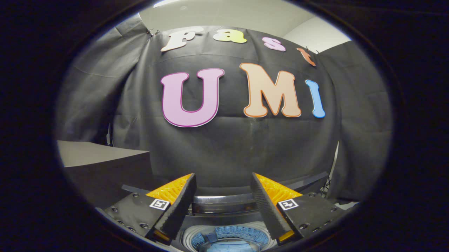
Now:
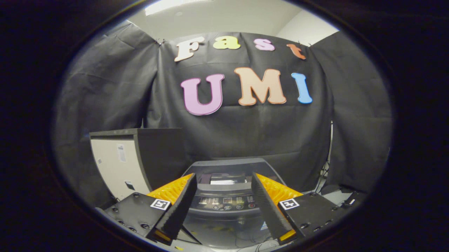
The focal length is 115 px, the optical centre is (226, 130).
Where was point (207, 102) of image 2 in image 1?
[196, 108]
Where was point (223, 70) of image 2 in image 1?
[224, 64]
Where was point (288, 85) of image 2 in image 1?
[303, 94]
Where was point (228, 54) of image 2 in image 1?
[231, 47]
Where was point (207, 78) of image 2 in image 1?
[199, 73]
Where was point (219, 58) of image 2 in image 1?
[218, 51]
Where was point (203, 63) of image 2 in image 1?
[197, 54]
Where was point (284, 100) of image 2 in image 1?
[299, 113]
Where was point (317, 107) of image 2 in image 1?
[330, 123]
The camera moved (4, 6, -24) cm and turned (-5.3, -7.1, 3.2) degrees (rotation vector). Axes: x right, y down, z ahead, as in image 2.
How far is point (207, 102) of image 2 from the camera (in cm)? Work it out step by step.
Same point in image 1: (196, 108)
Lens distortion: too large to triangulate
Depth ≈ 70.8 cm
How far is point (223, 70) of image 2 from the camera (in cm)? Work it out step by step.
Same point in image 1: (224, 64)
Lens distortion: too large to triangulate
Depth ≈ 68.4 cm
